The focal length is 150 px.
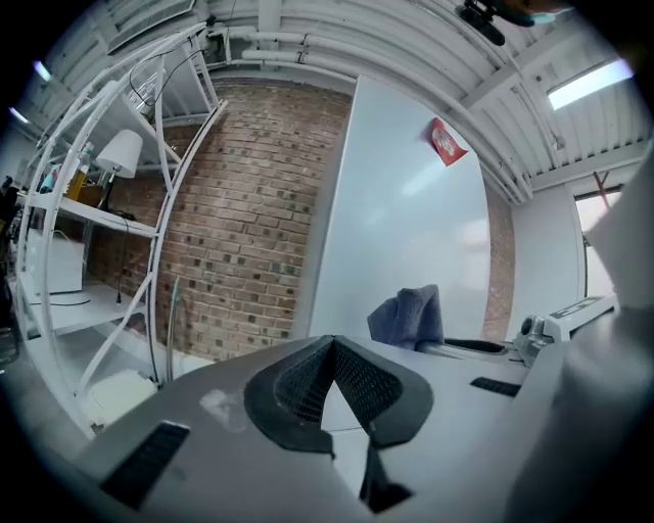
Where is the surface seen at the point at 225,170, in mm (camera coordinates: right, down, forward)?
(-632, -544, 742)

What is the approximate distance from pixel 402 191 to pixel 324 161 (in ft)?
2.694

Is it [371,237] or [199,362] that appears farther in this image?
[199,362]

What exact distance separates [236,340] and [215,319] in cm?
16.6

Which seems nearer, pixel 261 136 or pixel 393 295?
pixel 393 295

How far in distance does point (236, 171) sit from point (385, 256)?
98.2 cm

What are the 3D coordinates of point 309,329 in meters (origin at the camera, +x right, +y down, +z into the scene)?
(-0.031, 0.098, 0.209)

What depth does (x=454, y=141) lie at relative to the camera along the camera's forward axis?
0.320m

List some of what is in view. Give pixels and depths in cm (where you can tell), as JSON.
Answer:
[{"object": "cloth", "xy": [409, 316]}, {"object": "brick wall", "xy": [246, 224], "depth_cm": 76.9}]

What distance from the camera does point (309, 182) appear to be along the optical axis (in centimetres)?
86.0

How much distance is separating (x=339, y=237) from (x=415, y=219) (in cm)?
15.7

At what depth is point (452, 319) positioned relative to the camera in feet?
0.939

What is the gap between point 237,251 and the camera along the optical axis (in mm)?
752

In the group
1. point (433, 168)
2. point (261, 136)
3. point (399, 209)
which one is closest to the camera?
point (399, 209)

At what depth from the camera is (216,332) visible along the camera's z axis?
69.4cm

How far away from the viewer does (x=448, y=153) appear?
0.304 m

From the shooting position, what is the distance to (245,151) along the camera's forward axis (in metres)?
0.774

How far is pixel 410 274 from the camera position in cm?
25.6
